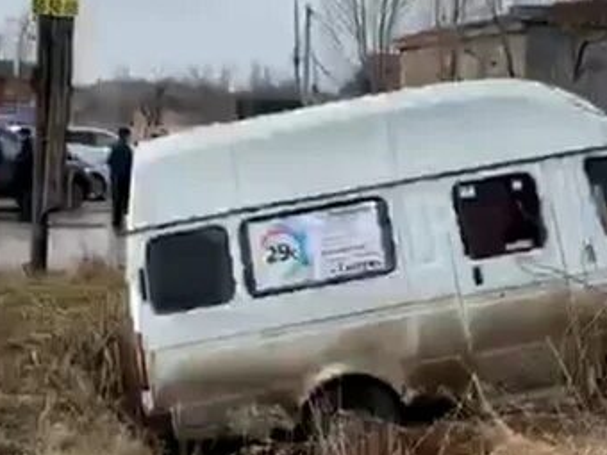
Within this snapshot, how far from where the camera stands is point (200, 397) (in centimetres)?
963

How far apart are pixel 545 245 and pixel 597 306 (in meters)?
0.53

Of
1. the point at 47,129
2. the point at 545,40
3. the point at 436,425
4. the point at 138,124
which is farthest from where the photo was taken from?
the point at 545,40

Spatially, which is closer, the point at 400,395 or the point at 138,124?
the point at 400,395

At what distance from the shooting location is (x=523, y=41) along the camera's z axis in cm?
4365

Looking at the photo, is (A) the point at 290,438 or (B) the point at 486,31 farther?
(B) the point at 486,31

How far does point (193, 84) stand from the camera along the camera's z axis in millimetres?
61864

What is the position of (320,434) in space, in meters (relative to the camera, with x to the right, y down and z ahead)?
(0.10, 1.19, 8.68)

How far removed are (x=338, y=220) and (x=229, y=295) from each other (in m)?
0.85

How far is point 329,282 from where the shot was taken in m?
9.73

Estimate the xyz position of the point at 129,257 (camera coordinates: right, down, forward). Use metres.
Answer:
(-1.14, 0.20, 9.95)

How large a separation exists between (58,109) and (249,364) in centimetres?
758

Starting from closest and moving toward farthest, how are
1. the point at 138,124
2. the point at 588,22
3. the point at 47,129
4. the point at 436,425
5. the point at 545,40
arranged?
1. the point at 436,425
2. the point at 47,129
3. the point at 138,124
4. the point at 588,22
5. the point at 545,40

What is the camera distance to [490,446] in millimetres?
7055

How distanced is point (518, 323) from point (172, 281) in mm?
2243

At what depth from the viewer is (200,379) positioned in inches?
379

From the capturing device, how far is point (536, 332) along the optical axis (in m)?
9.58

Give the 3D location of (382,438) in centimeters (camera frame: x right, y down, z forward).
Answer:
(42, 112, 801)

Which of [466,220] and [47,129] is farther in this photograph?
[47,129]

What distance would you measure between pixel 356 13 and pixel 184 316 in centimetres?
4755

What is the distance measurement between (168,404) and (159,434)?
207 millimetres

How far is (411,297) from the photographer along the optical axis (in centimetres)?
967

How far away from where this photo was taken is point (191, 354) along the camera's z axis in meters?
9.66
